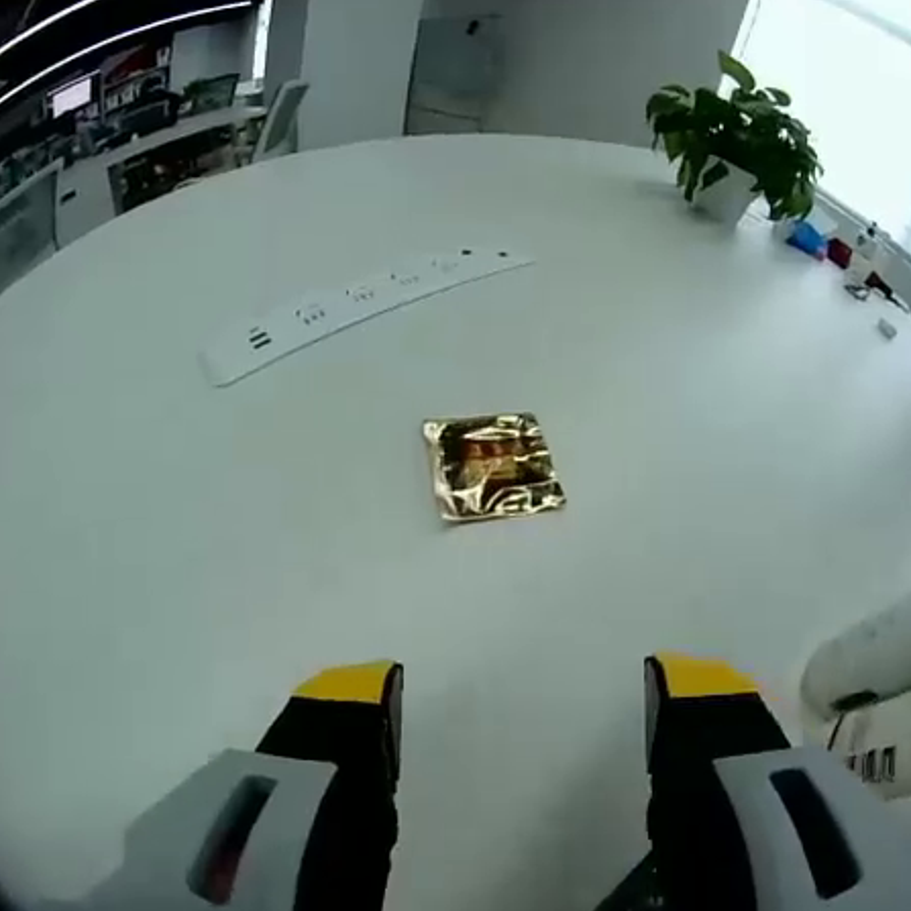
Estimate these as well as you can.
Q1. For an arm entering from the right edge of the camera's view, which of the plant seen at <742, 129> or the white power strip seen at <261, 341> is first in line?
A1. the plant

Q2. If this camera image were flipped horizontally once, which side of the gold packet seen at <494, 469> would the plant seen at <742, 129> be on: right or left?
A2. left

Q3. Suppose the white power strip seen at <261, 341> leans over sideways onto the gold packet seen at <494, 469>. Which side of the white power strip seen at <261, 341> should be propped, left or right, camera's view?
A3. right

Q4. Would it be accurate to say the gold packet seen at <494, 469> is farther from the camera than the plant seen at <742, 129>?
A4. no

Q5. To bring the camera into contact with one of the white power strip seen at <261, 341> or the plant seen at <742, 129>, which needs more travel?
A5. the plant

